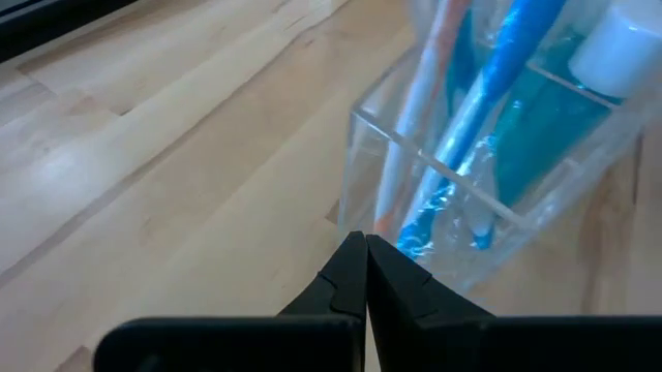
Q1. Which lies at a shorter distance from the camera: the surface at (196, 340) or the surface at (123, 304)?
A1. surface at (196, 340)

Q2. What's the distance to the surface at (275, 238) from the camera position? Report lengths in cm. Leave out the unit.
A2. 20.4

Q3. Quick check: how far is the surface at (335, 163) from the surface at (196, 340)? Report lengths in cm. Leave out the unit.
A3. 20.9

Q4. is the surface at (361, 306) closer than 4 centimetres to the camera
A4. No.

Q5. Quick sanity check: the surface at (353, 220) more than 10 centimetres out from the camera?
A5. Yes.

